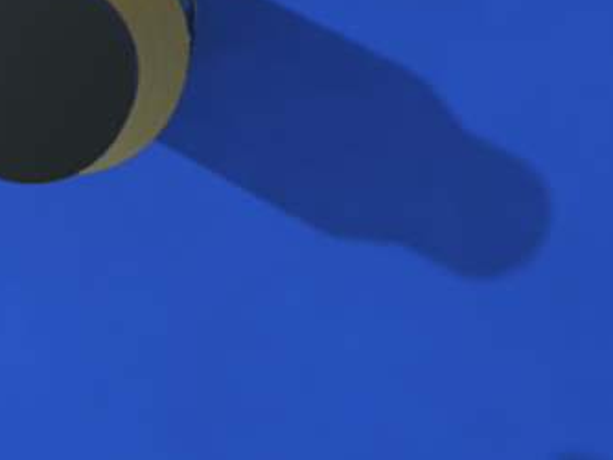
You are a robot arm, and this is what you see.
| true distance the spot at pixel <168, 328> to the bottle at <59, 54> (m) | 0.160 |
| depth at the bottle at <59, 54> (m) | 0.172 |
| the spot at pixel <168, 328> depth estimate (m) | 0.324 |
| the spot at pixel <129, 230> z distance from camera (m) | 0.317 |
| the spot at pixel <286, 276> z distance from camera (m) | 0.323 |
